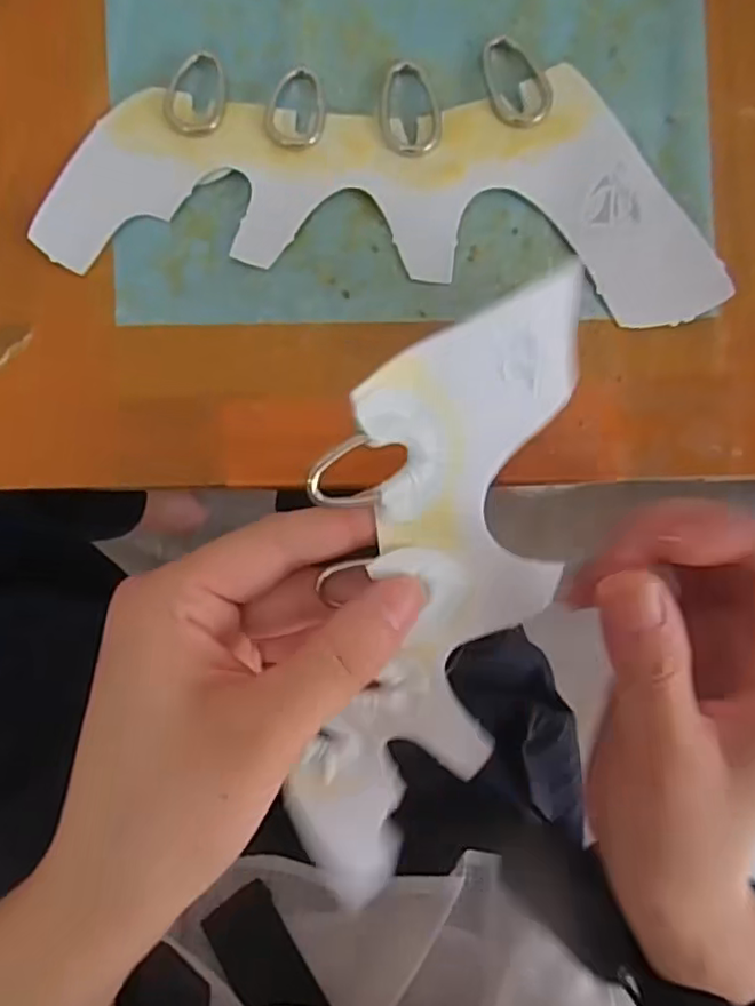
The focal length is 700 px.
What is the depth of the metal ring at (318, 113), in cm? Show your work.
Endpoints: (296, 67), (295, 148)
Actual size ~ 2.7 cm
Size in the image = sqrt((296 - 295)**2 + (148 - 67)**2) = 81 px
Depth = focal length * actual size / size in the image = 700 * 2.7 / 81 = 23.3 cm
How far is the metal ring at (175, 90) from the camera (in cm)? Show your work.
Endpoints: (195, 52), (195, 136)
Actual size ~ 2.7 cm
Size in the image = 136 - 52 = 84 px
Depth = focal length * actual size / size in the image = 700 * 2.7 / 84 = 22.5 cm
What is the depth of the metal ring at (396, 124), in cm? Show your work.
Endpoints: (409, 60), (409, 156)
Actual size ~ 3.2 cm
Size in the image = 156 - 60 = 96 px
Depth = focal length * actual size / size in the image = 700 * 3.2 / 96 = 23.3 cm
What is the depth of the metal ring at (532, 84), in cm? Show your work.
Endpoints: (504, 35), (528, 128)
Actual size ~ 3.2 cm
Size in the image = sqrt((528 - 504)**2 + (128 - 35)**2) = 96 px
Depth = focal length * actual size / size in the image = 700 * 3.2 / 96 = 23.3 cm
